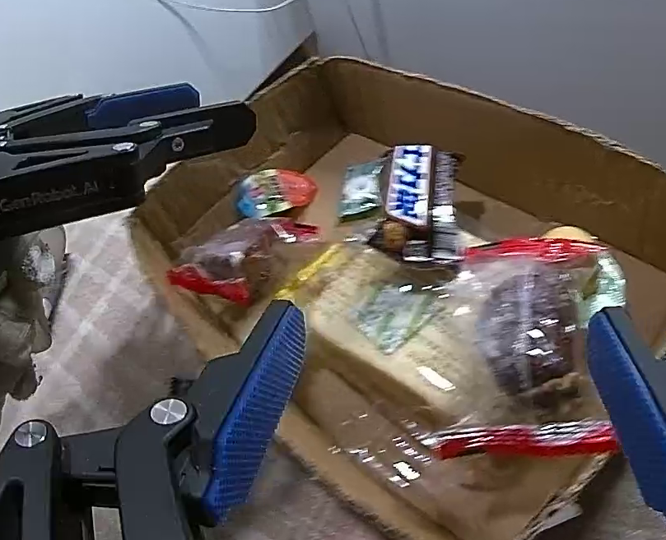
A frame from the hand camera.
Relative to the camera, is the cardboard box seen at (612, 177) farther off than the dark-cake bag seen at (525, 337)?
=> yes
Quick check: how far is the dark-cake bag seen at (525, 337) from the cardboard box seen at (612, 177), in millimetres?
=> 105 millimetres
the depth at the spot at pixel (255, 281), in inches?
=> 10.0 inches
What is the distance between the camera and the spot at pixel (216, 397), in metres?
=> 0.090 metres
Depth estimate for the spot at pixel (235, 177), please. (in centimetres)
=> 31.6 centimetres
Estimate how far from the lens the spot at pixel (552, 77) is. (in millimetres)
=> 599 millimetres
